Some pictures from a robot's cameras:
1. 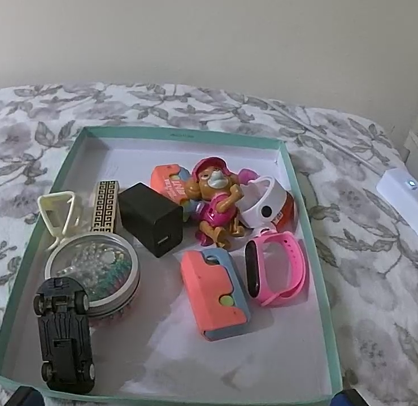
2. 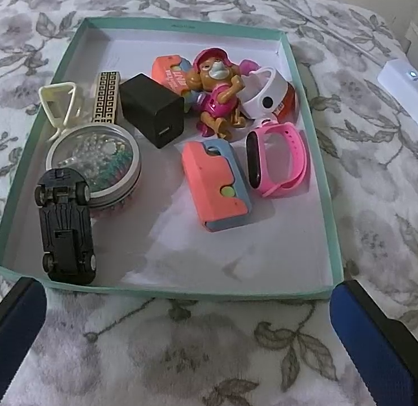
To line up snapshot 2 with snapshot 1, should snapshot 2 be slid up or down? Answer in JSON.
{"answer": "down"}

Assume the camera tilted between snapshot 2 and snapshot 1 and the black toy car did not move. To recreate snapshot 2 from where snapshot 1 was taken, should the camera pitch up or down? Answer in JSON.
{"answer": "down"}

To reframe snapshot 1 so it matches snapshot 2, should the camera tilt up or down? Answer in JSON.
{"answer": "down"}

